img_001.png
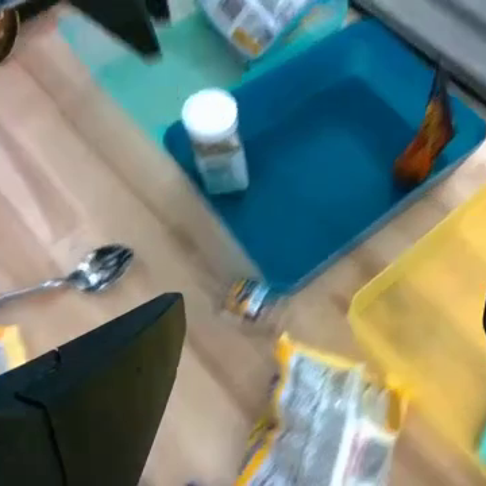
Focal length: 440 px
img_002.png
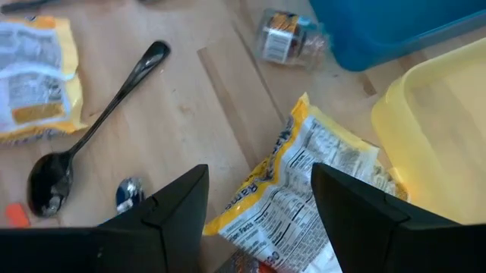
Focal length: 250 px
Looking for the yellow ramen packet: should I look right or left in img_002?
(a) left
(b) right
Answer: a
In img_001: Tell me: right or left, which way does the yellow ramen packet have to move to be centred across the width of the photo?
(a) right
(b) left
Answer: b
